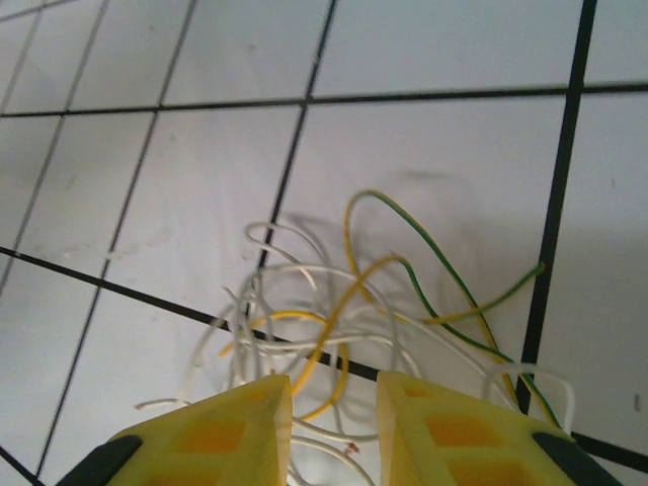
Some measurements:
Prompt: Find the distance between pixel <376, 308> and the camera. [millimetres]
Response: 135mm

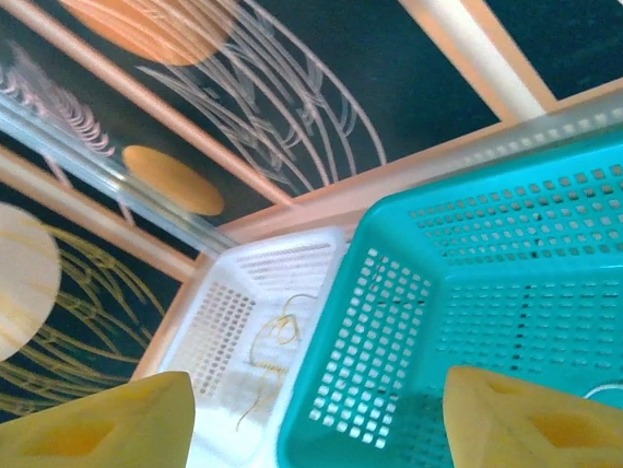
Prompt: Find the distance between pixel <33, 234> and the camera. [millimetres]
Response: 662mm

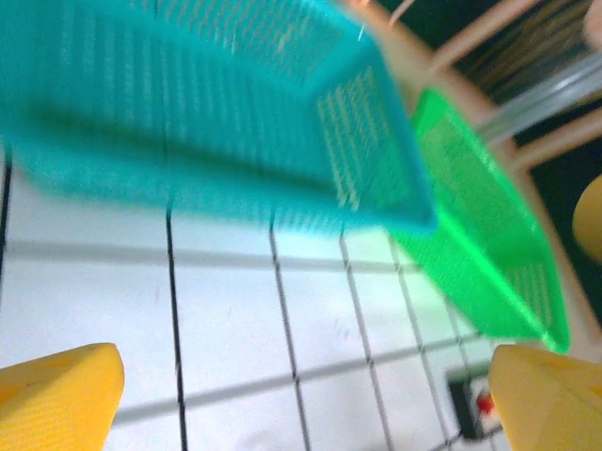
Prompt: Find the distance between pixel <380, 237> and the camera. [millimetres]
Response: 473mm

